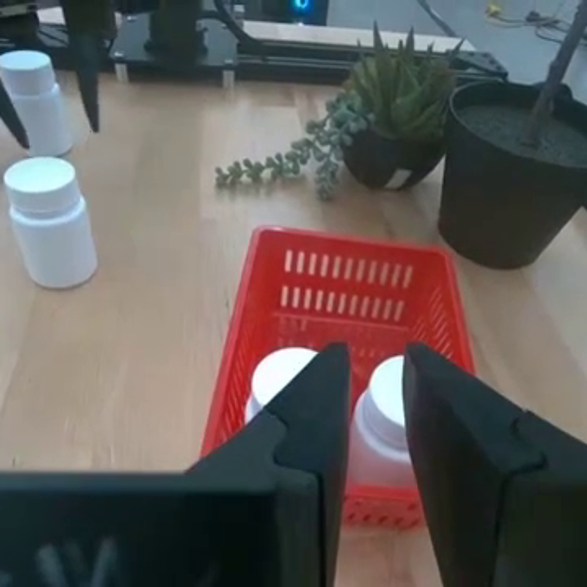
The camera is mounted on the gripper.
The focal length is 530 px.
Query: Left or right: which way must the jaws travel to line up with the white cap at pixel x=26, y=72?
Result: left
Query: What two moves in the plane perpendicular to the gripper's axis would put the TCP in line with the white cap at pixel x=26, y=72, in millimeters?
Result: left 227; up 71
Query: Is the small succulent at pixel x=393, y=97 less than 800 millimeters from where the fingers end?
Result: Yes
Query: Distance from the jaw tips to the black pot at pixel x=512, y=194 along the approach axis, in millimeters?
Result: 245
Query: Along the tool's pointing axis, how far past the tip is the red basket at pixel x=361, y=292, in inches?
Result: 8.0
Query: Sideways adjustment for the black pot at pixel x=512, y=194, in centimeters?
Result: right 11.0
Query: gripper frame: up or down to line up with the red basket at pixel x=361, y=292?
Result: down
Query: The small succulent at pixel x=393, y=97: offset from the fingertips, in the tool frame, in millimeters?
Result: right 39; up 54; forward 315
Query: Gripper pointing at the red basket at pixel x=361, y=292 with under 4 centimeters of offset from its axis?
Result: No
